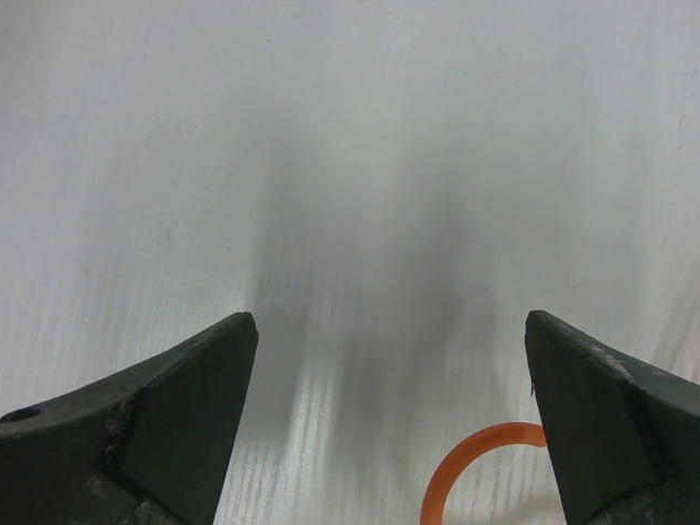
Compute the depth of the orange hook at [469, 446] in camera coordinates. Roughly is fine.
About 167 mm

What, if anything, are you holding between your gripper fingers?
Nothing between the fingers.

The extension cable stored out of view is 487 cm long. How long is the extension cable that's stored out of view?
487 cm

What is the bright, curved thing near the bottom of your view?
It is a smooth orange rod or tube bent into an arc, possibly a hook, with part of it out of view.

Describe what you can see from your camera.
Two dark gripper fingers reach in from the lower left and lower right, with an open gap between them. Behind them is a plain, pale grey surface with soft shadows and a few small marks. A curved orange piece is partly visible at the bottom, next to the right finger.

